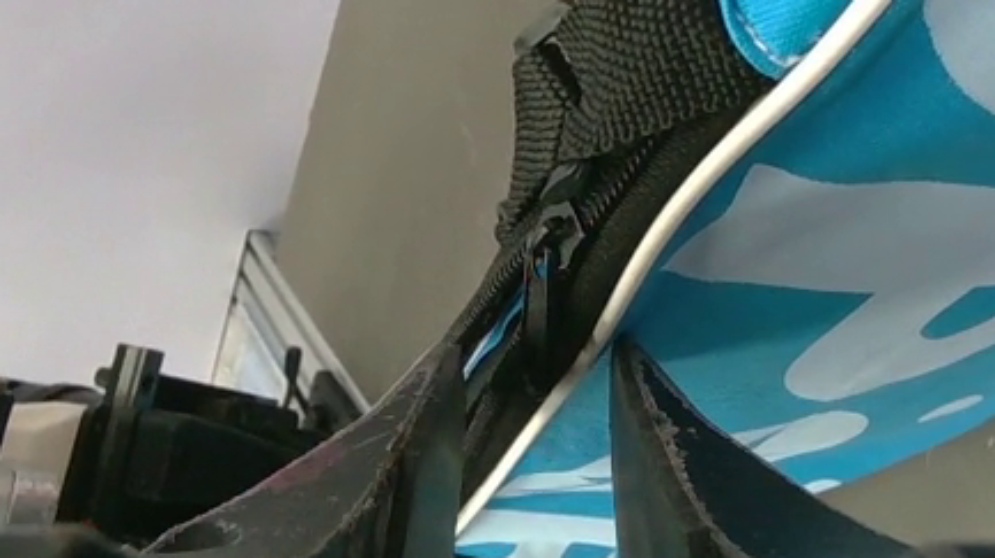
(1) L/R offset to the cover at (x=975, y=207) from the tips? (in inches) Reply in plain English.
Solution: 2.7 in right, approximately.
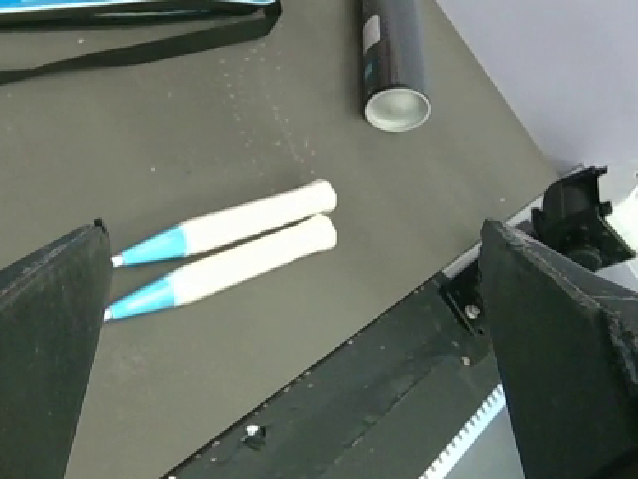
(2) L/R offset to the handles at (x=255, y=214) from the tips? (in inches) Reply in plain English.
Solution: 1.1 in left, approximately.
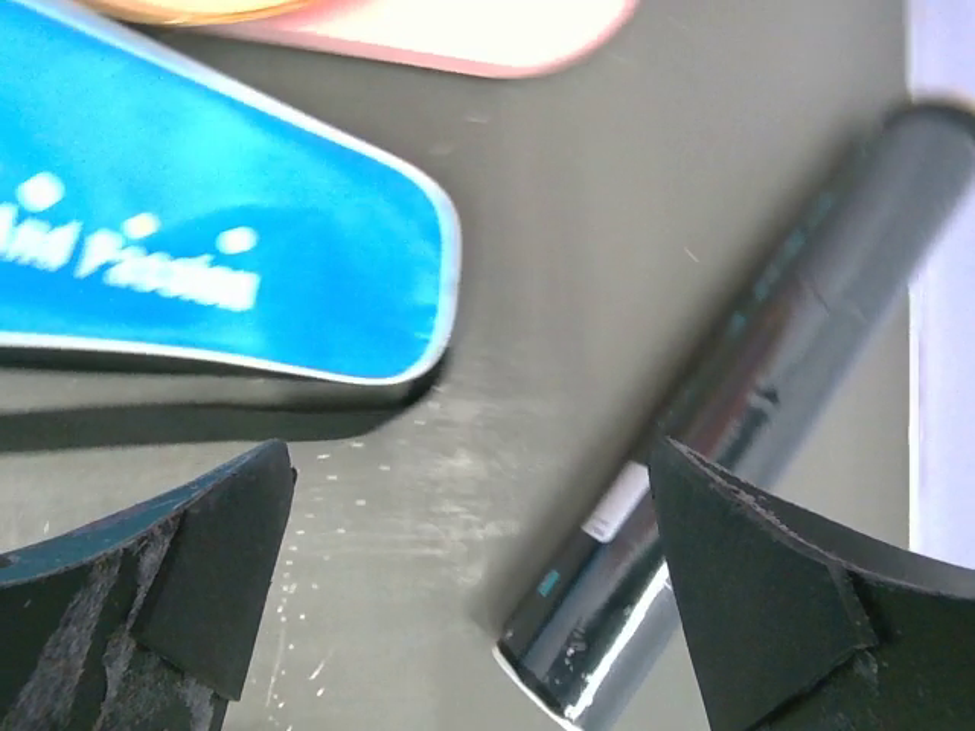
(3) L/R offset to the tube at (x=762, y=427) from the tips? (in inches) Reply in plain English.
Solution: 5.8 in right, approximately.
